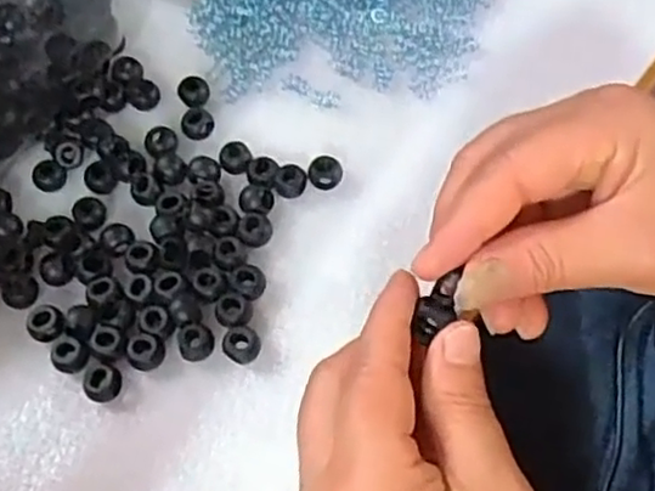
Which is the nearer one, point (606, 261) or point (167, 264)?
point (606, 261)

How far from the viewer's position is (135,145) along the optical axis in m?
0.434

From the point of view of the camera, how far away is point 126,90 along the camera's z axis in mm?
452

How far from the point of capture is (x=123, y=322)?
380 millimetres

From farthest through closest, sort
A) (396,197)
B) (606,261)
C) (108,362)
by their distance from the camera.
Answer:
(396,197) > (108,362) > (606,261)

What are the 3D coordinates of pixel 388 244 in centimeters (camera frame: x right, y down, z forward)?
(3.1, 0.0, 40.4)

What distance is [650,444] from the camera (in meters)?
0.426

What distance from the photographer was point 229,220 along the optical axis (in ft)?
1.331

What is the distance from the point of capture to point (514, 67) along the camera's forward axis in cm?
45.3

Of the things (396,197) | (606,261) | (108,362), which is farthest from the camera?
(396,197)

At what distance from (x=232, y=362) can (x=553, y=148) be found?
0.185m

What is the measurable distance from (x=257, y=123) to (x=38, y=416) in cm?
18.9

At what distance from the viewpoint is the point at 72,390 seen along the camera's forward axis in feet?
1.229

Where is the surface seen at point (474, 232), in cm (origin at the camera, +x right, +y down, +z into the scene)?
(5.0, -0.4, 27.2)

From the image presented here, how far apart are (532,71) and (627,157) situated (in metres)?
0.204

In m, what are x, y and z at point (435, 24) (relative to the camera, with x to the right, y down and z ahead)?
(0.062, -0.127, 0.460)

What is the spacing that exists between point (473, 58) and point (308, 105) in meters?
0.097

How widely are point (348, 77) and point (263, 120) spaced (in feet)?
0.179

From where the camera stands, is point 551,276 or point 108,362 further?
point 108,362

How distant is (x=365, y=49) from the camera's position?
455 mm

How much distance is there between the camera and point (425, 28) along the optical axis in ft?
1.503

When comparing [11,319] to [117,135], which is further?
[117,135]

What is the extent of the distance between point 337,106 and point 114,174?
12.6cm
